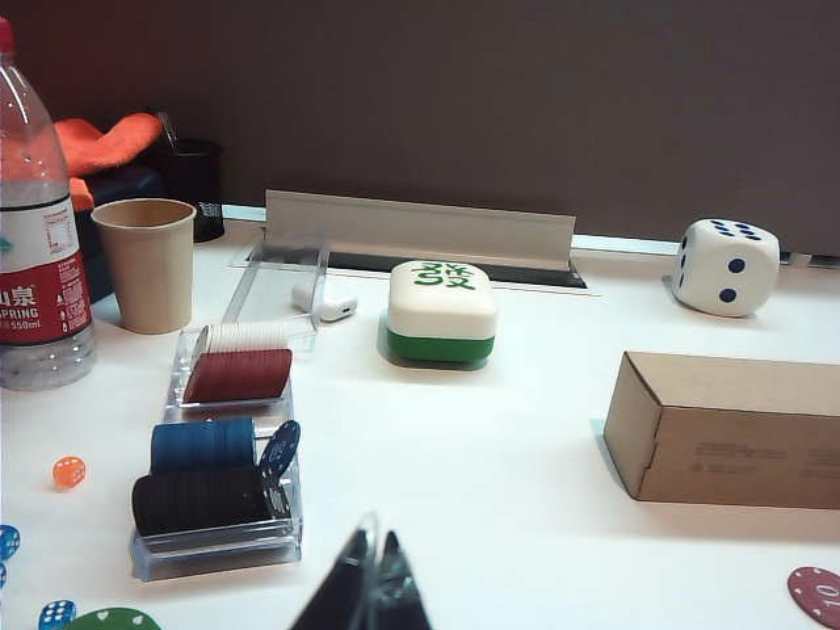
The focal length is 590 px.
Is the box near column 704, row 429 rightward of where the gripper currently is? Yes.
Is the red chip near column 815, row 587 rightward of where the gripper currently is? Yes.
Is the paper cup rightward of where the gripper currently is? No.
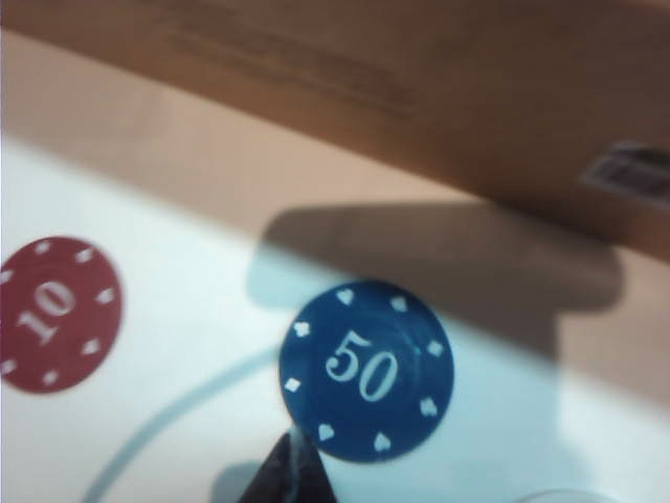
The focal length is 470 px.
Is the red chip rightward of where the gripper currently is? No.
